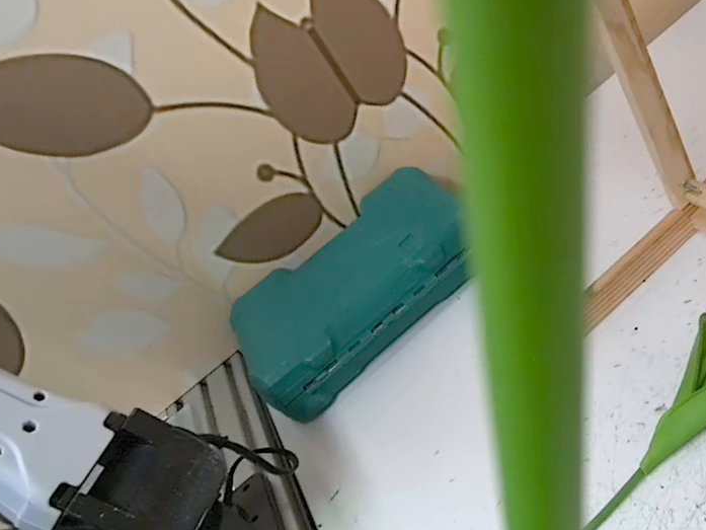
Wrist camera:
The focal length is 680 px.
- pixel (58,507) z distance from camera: 44.7 centimetres
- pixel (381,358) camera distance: 64.5 centimetres
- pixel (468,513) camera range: 45.1 centimetres
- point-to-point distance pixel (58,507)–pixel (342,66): 45.6 centimetres
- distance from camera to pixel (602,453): 41.1 centimetres
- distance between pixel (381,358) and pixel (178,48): 31.5 centimetres
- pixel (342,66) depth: 73.7 centimetres
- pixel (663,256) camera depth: 49.3 centimetres
